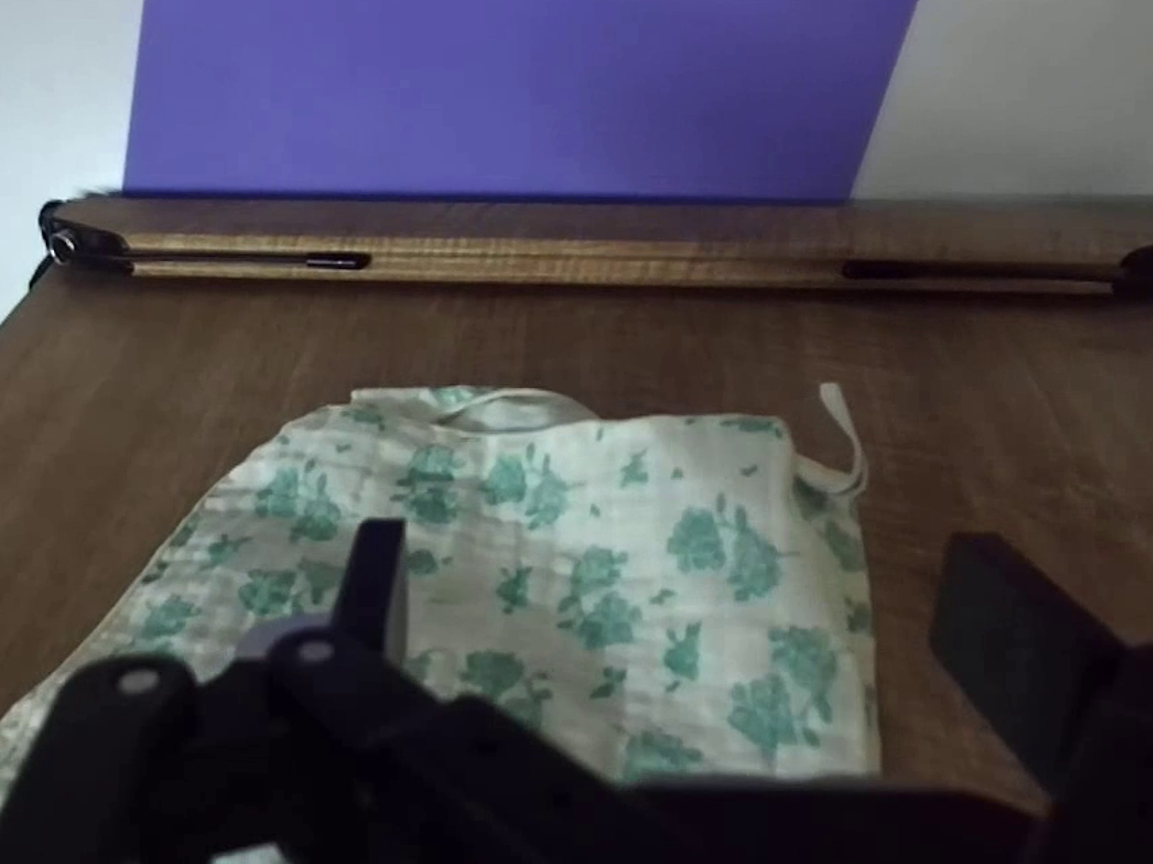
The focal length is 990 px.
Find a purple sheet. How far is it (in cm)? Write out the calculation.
Pixel: (525, 77)
Opposite edges: (137, 79), (887, 79)
Apparent size = 887 - 137 = 750 px
Real size ≈ 26.6 cm
Distance from the camera = focal length * real size / apparent size = 990 * 26.6 / 750 = 35.1 cm
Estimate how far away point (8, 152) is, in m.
0.38
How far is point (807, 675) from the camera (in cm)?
19.1
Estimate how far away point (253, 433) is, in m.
0.28
